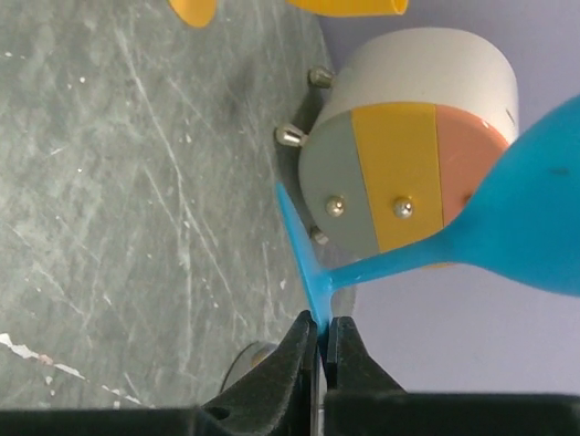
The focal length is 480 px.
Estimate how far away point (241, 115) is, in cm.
45.0
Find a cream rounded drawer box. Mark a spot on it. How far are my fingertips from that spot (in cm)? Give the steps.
Where the fingertips would meet: at (328, 324), depth ≈ 14.9 cm
Cream rounded drawer box: at (411, 135), depth ≈ 45.3 cm
Forward = object depth − fingertip depth = 45.3 − 14.9 = 30.4 cm
Right of the fingertips ≈ 6.7 cm
Down from the fingertips ≈ -13.9 cm
Distance = √(forward² + right² + down²) = √(30.4² + 6.7² + (-13.9)²) = 34.1 cm
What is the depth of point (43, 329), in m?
0.266
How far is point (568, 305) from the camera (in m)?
0.756
